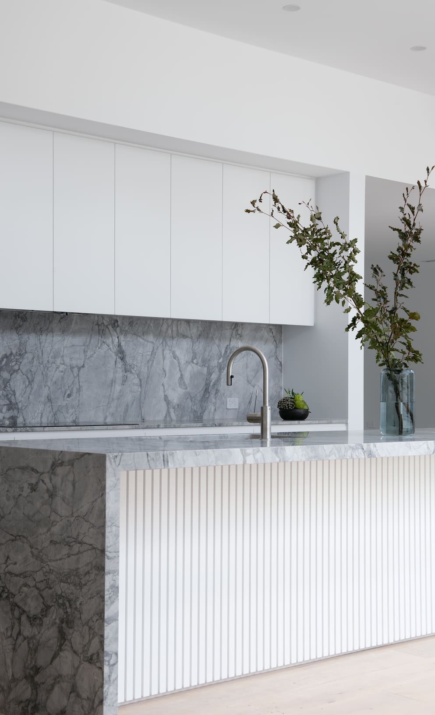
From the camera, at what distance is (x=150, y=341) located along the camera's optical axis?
534 cm

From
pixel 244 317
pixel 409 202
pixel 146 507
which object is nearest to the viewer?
pixel 146 507

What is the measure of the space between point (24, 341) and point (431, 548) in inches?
96.5

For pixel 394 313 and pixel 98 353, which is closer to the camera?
pixel 394 313

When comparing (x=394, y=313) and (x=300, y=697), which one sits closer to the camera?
(x=300, y=697)

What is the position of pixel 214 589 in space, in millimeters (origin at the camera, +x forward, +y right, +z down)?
(2818, -8, 737)

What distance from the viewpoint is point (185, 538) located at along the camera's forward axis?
276 cm

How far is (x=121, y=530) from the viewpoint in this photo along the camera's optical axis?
8.60ft

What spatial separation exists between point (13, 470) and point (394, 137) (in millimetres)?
3947

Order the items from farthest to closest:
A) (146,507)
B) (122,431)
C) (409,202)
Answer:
(409,202), (122,431), (146,507)

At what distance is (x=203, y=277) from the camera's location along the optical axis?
5126 mm

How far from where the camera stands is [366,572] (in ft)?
10.8

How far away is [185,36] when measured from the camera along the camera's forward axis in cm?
471

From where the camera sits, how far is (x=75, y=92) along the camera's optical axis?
4297 mm

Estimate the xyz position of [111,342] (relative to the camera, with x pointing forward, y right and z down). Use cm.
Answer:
(517, -62, -9)

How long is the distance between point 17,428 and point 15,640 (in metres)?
1.72

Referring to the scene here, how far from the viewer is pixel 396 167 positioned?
223 inches

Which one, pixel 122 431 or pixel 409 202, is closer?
pixel 122 431

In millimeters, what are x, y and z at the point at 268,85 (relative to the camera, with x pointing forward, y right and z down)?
(5061, 293, -1557)

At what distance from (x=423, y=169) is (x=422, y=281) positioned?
12.9ft

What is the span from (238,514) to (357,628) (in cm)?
74

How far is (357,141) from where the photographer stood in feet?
18.0

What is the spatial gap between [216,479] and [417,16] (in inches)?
116
